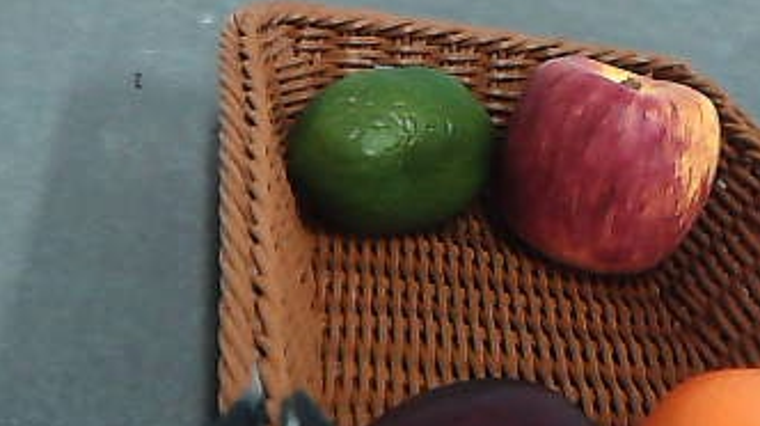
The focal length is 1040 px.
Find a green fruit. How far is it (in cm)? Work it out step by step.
Location: (392, 143)
Edge pixels: (391, 69), (391, 232)
Span in pixels = 232 - 69 = 163 px
Actual span ≈ 5.6 cm
Distance from the camera = focal length × actual span / span in pixels = 1040 × 5.6 / 163 = 35.7 cm
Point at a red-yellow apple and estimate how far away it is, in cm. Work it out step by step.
Location: (610, 161)
Edge pixels: (507, 141), (706, 196)
Span in pixels = √((706 - 507)² + (196 - 141)²) = 206 px
Actual span ≈ 6.7 cm
Distance from the camera = focal length × actual span / span in pixels = 1040 × 6.7 / 206 = 33.8 cm
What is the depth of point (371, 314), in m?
0.33
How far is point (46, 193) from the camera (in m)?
0.38
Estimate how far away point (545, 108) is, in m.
0.35
